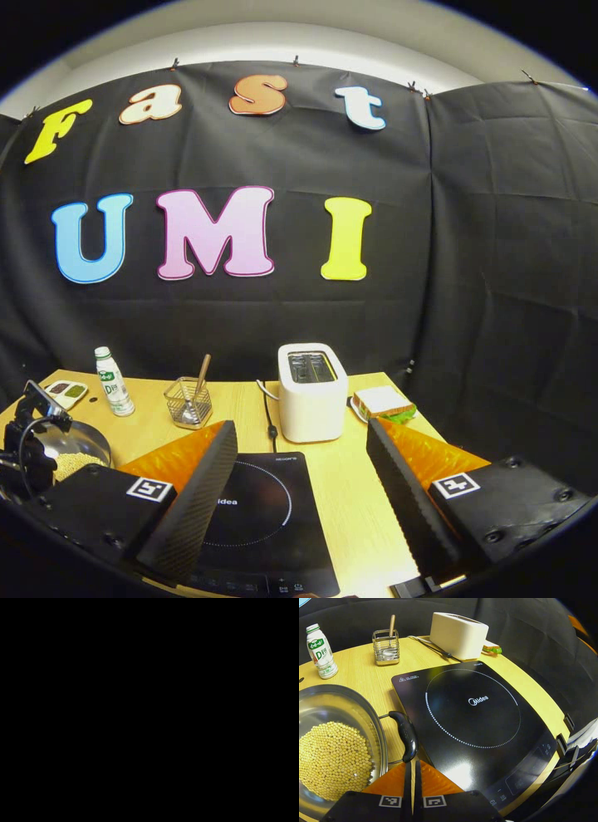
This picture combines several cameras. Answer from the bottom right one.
<question>Which object has the greater depth, the point at (x=470, y=645) or the sandwich seen at (x=490, y=649)?
[A] the sandwich seen at (x=490, y=649)
[B] the point at (x=470, y=645)</question>
<answer>[A] the sandwich seen at (x=490, y=649)</answer>
<question>How far does the pot seen at (x=322, y=745) lie from the point of view of this shot?
[A] 227mm
[B] 143mm</question>
<answer>[B] 143mm</answer>
<question>Which is the more faraway one, the toaster seen at (x=458, y=634) or the bottle seen at (x=319, y=651)?
[A] the bottle
[B] the toaster</question>
<answer>[B] the toaster</answer>
<question>Looking at this photo, what's the depth of the cooktop seen at (x=474, y=717)?
[A] 216mm
[B] 467mm</question>
<answer>[A] 216mm</answer>
